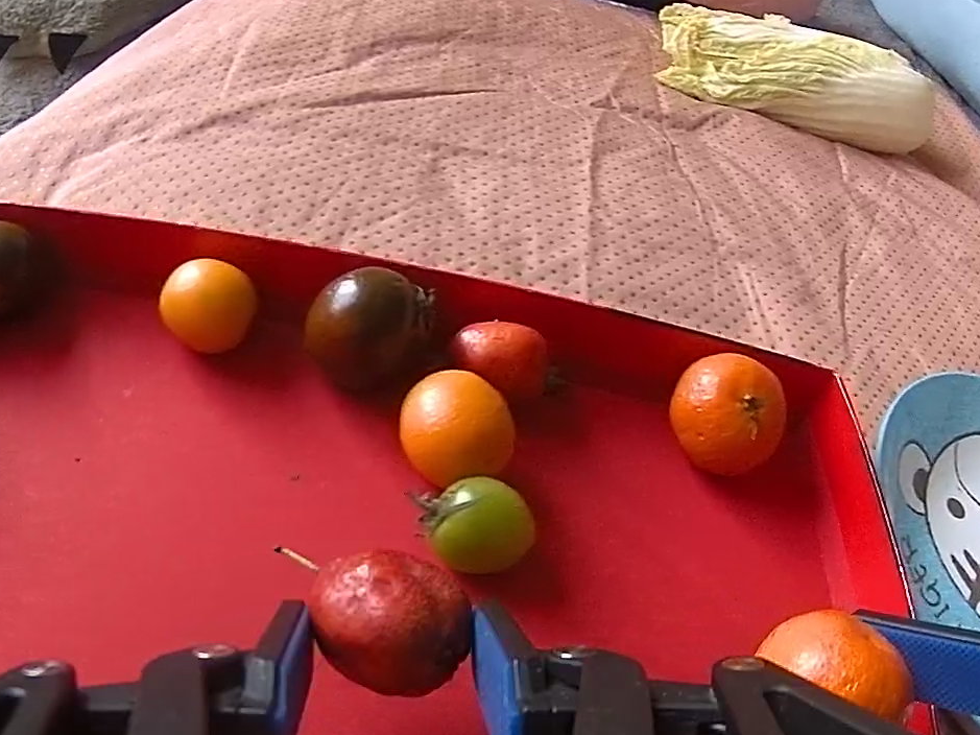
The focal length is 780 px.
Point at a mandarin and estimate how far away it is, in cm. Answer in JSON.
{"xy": [835, 662], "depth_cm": 13.2}
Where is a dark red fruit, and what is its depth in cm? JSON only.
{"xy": [391, 623], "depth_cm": 14.6}
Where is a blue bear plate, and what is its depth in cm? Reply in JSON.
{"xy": [929, 435], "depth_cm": 27.6}
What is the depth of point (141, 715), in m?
0.09
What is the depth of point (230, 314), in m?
0.25
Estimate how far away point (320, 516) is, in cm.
22.3
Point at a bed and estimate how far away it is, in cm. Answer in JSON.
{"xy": [480, 122], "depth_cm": 38.8}
